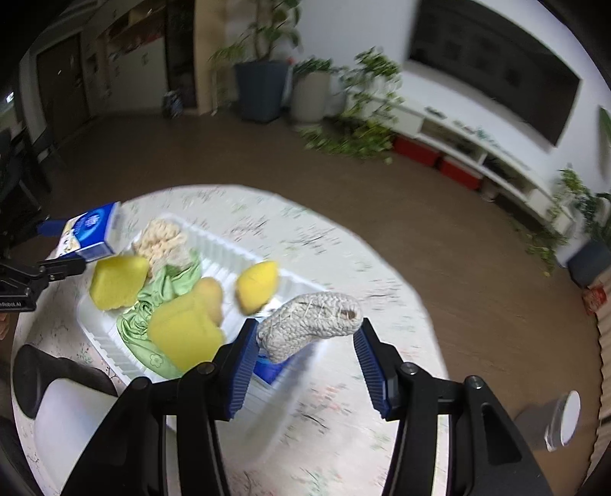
1. Someone facing the camera is told to glance toward the green cloth at column 170, row 283. With 12 o'clock straight ahead, should they glance nearer 3 o'clock or 9 o'clock?
3 o'clock
2. Dragging both straight at the camera, does the grey cylinder at column 310, row 88 reach it before the yellow peanut-shaped sponge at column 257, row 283?
No
3. Comparing closeness to the camera, which of these claims is accurate: the yellow peanut-shaped sponge is nearer or the grey cylinder at column 310, row 88 is nearer?
The yellow peanut-shaped sponge is nearer
4. Would the gripper need to open less wide for the grey cylinder at column 310, row 88 than for the yellow peanut-shaped sponge?
No
5. Scanning the photo from top to bottom, do you reach the yellow peanut-shaped sponge before the grey cylinder at column 310, row 88?
No
